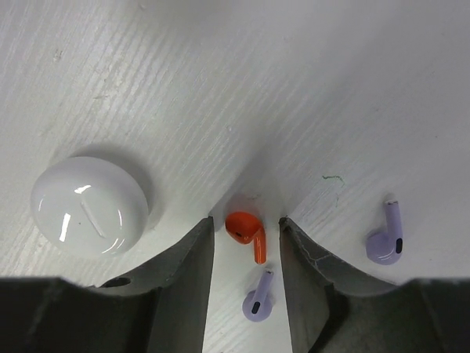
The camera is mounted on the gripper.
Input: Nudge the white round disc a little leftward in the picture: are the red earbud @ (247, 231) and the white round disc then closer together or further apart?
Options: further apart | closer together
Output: further apart
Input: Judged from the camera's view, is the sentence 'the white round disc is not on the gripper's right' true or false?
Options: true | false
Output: true
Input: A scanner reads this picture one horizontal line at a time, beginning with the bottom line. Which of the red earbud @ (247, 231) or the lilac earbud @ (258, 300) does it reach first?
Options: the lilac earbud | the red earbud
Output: the lilac earbud
